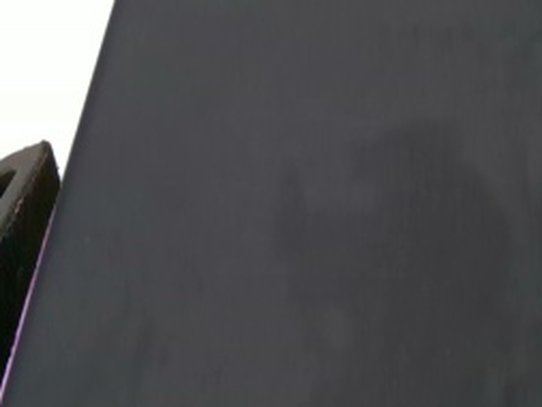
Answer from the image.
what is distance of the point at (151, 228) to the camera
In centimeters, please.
42.8 cm

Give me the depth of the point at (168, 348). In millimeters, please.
400 mm

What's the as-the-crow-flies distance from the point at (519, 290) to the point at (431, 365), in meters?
0.063 m

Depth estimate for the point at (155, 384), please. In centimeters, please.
39.4 cm

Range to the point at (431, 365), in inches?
14.7 in

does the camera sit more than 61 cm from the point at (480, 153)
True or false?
False

